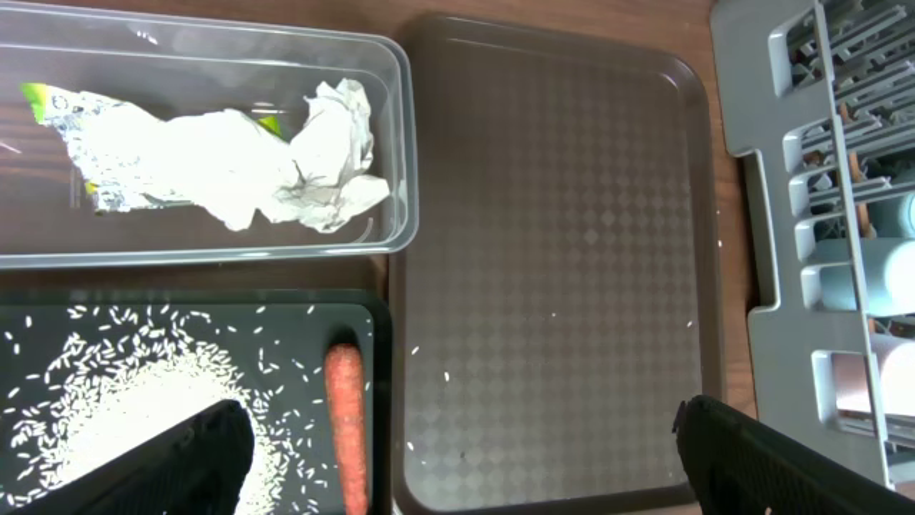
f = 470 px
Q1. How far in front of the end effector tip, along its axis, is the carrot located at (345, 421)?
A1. 16.7 cm

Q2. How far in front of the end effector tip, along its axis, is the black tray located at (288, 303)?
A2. 21.8 cm

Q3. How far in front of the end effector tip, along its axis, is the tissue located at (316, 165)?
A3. 24.5 cm

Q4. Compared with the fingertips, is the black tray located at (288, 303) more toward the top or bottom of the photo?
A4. Top

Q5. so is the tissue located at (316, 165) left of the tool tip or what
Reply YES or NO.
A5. YES

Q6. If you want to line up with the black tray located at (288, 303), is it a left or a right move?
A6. Left

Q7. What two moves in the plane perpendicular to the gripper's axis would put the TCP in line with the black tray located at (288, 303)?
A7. Left 12.5 cm and down 10.7 cm

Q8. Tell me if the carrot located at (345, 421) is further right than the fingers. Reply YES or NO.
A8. NO

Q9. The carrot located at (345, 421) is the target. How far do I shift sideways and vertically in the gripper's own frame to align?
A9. Left 7.9 cm and down 17.0 cm

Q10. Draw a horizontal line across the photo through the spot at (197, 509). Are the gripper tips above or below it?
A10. Above

